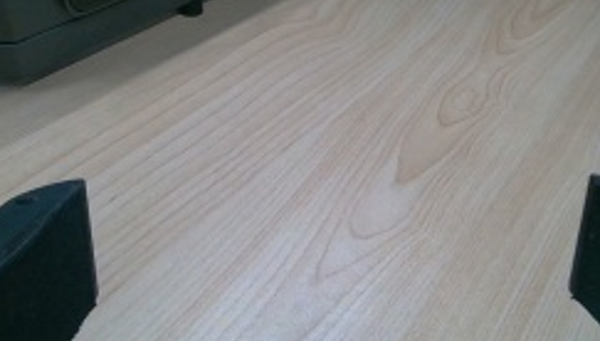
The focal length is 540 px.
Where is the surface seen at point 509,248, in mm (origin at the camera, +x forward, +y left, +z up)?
(246, -94, -35)

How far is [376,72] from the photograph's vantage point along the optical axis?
34.4 centimetres

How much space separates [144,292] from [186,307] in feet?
0.058

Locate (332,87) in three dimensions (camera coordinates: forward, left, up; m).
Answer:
(0.325, -0.019, 0.050)

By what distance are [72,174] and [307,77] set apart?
0.494 ft

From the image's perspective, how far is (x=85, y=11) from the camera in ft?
0.968

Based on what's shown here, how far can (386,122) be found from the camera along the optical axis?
1.004ft

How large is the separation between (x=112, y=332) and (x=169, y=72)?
0.172m

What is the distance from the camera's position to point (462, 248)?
0.795 feet

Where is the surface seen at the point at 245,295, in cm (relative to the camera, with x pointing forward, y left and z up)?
(20.9, 2.1, -4.9)

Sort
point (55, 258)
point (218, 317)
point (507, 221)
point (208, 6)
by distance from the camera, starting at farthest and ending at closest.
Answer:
point (208, 6)
point (507, 221)
point (218, 317)
point (55, 258)

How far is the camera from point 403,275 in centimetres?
22.6

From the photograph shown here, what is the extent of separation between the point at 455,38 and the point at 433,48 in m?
0.026

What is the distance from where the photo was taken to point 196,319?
0.649ft

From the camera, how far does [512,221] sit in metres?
0.259

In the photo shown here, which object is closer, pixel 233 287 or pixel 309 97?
pixel 233 287

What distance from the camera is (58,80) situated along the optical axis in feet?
0.972

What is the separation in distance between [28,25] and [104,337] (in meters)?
0.172

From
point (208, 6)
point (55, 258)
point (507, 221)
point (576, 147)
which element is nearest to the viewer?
point (55, 258)

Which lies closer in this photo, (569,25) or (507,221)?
(507,221)

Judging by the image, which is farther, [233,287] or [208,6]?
[208,6]

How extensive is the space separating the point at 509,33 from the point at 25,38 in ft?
1.086

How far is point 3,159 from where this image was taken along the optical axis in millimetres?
246
